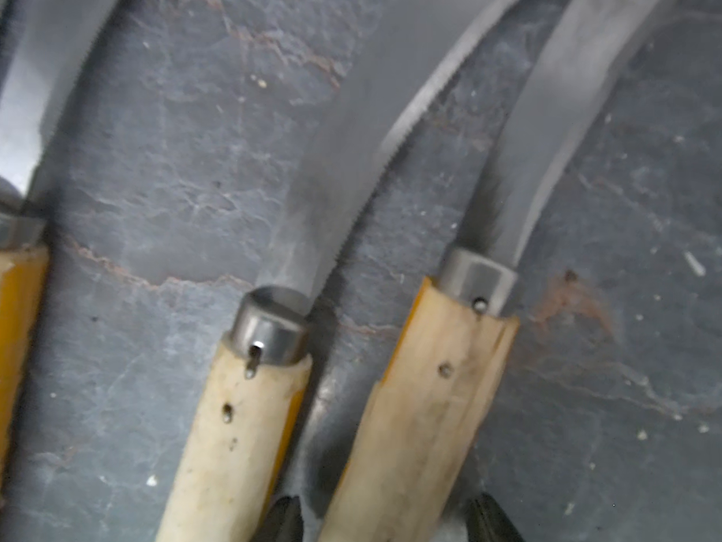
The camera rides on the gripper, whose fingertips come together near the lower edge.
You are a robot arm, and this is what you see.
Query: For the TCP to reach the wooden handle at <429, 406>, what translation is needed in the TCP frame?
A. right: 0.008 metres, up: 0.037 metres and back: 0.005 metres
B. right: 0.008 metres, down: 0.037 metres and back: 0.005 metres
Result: A. right: 0.008 metres, up: 0.037 metres and back: 0.005 metres
